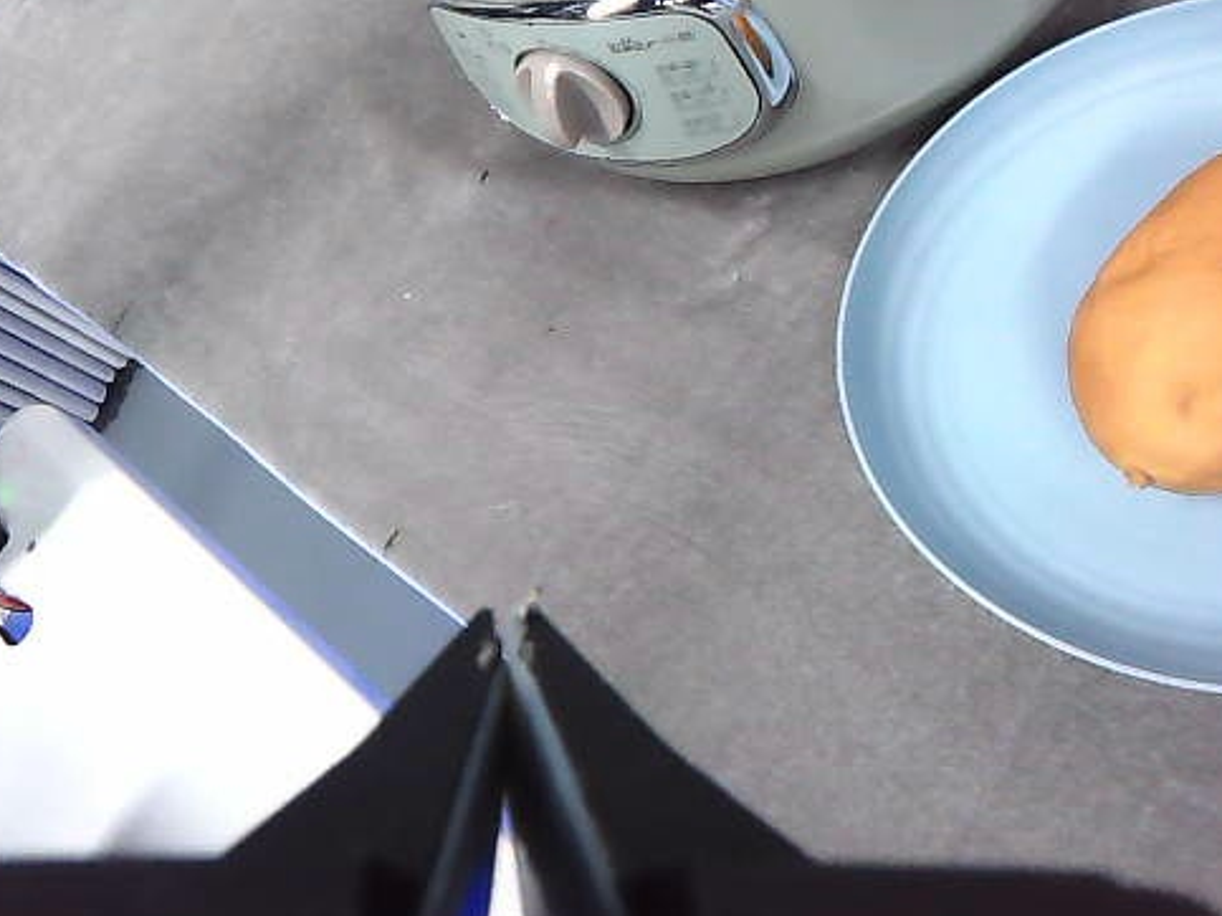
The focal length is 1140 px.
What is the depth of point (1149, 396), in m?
0.275
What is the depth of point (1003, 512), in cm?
32.0
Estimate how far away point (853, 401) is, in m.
0.338
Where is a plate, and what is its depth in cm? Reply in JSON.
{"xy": [1160, 585], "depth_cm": 29.5}
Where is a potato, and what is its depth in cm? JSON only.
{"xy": [1182, 345], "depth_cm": 26.9}
